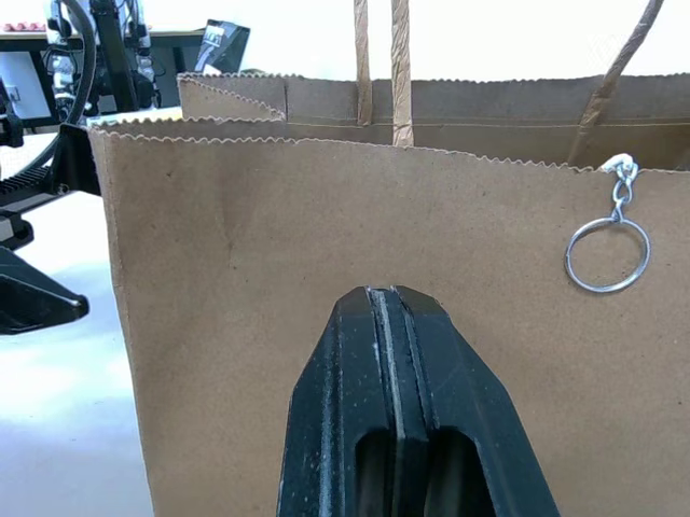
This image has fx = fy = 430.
Which sits in front relative to the camera, the surface at column 488, row 123 or the surface at column 620, row 214? The surface at column 620, row 214
What depth would a depth sensor at the camera report for the surface at column 446, row 154? Around 0.104m
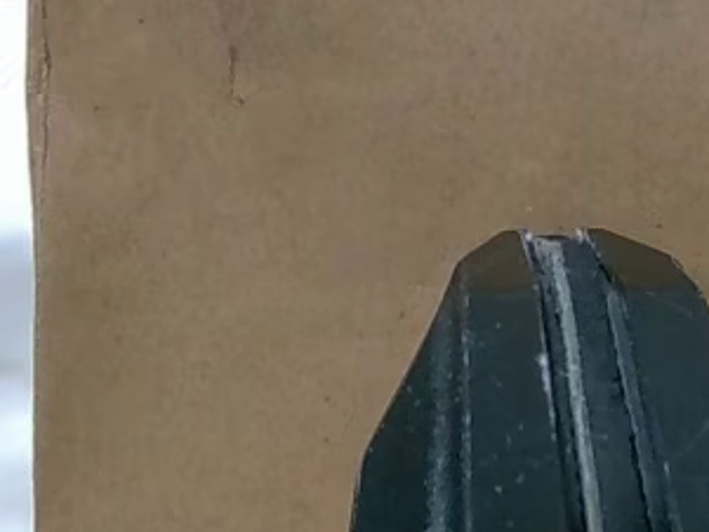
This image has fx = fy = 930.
Which sits in front relative to the camera, the surface at column 684, row 410 or the surface at column 163, row 67? The surface at column 684, row 410
What depth would a depth sensor at the camera report for the surface at column 48, row 460? Around 0.136m
